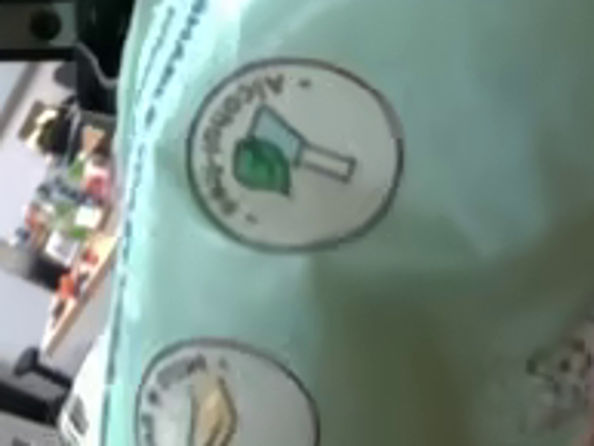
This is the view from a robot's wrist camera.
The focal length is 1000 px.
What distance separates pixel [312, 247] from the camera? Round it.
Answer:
About 8 cm from the camera.
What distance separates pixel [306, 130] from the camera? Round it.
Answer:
About 8 cm from the camera.
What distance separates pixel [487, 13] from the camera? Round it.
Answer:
About 7 cm from the camera.
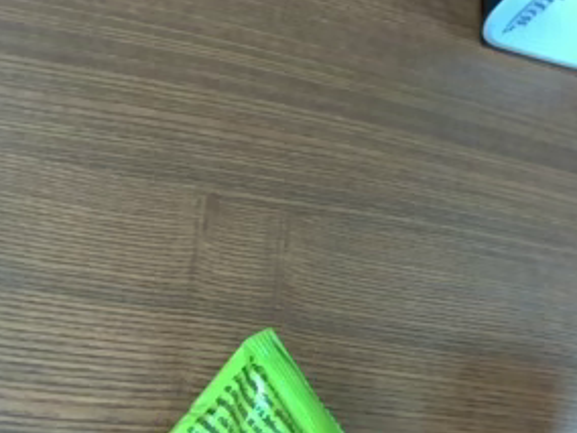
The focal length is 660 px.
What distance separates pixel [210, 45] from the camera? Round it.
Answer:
About 29 cm from the camera.
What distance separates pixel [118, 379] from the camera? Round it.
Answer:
About 24 cm from the camera.
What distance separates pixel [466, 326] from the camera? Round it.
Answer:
About 31 cm from the camera.
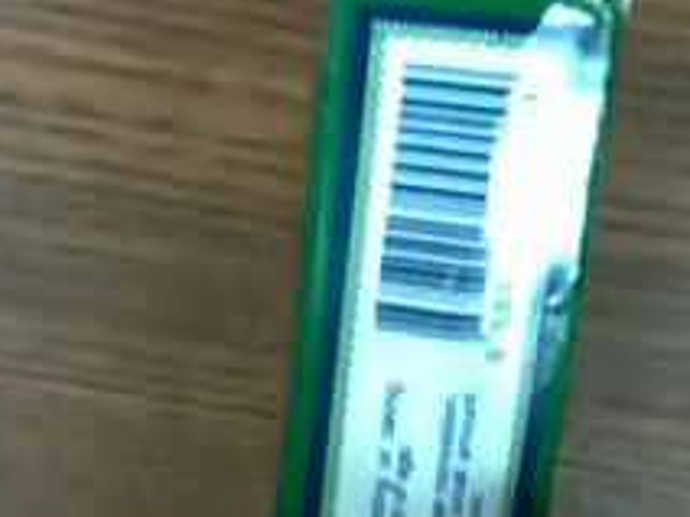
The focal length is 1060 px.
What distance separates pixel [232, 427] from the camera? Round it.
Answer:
About 13 cm from the camera.
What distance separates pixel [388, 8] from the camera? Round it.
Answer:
About 8 cm from the camera.
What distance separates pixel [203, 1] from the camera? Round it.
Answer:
About 12 cm from the camera.
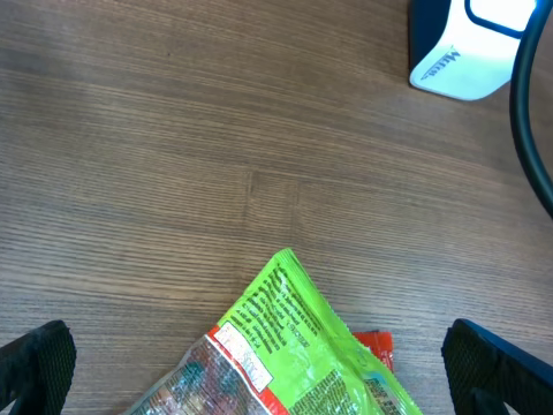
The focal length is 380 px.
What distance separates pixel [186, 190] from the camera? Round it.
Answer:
About 25 cm from the camera.
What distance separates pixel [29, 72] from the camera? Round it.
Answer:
About 23 cm from the camera.
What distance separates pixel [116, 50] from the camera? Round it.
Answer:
About 25 cm from the camera.
